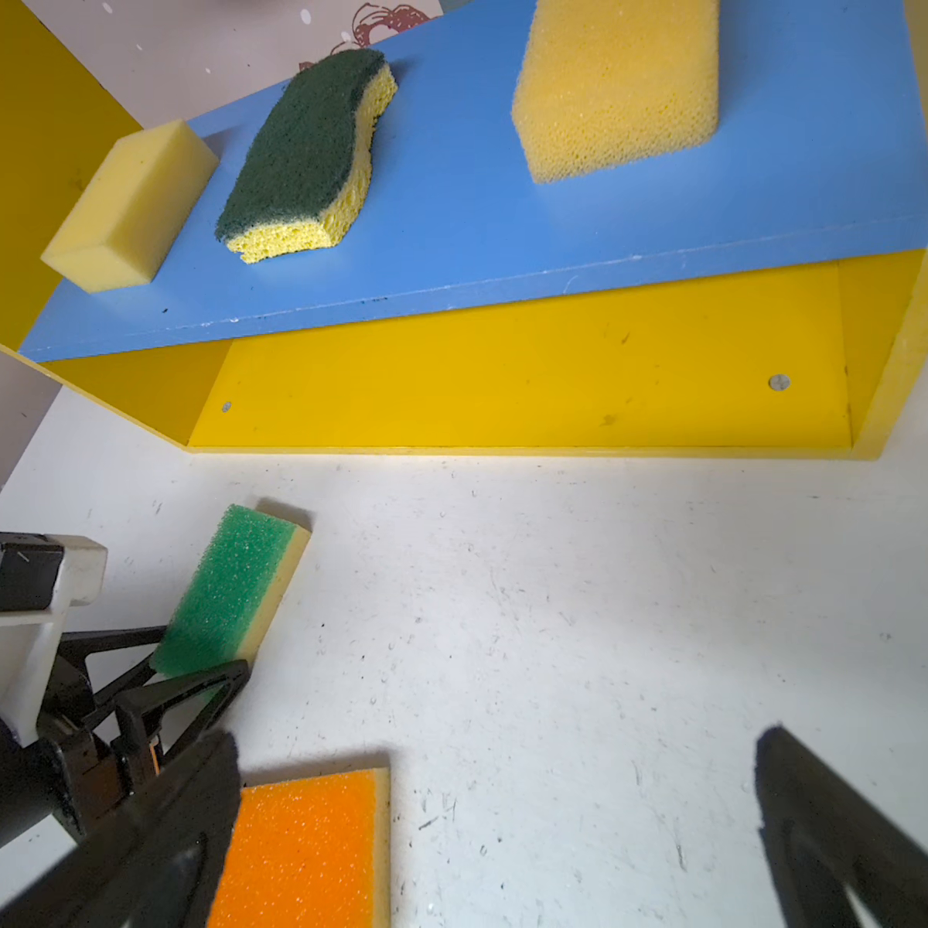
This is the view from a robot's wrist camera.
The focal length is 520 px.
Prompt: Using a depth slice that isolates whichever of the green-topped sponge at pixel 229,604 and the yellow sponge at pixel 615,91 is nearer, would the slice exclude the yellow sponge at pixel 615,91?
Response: no

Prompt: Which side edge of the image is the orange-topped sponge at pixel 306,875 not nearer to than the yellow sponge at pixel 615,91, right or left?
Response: right

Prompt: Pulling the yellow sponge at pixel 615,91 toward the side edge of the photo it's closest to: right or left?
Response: right

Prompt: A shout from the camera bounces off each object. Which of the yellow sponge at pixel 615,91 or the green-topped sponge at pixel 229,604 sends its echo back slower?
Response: the green-topped sponge

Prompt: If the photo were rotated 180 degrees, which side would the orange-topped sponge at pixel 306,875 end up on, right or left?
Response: right

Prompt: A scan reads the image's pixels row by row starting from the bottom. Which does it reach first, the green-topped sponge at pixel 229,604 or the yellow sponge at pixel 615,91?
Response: the green-topped sponge

